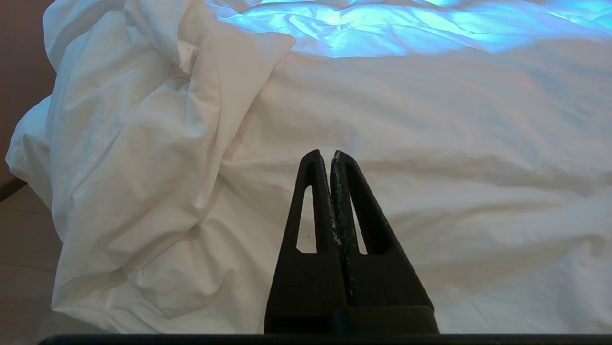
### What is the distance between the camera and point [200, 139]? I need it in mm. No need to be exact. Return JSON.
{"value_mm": 317}

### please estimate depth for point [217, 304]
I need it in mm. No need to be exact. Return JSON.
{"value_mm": 389}

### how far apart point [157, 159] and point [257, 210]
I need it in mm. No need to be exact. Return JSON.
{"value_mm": 126}

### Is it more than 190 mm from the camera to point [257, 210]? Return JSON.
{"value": true}

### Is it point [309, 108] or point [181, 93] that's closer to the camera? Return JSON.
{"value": "point [181, 93]"}

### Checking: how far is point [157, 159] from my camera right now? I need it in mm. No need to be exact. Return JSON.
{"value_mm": 311}

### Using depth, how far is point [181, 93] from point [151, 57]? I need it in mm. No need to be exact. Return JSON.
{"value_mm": 57}

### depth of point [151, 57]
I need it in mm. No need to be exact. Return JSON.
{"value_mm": 337}

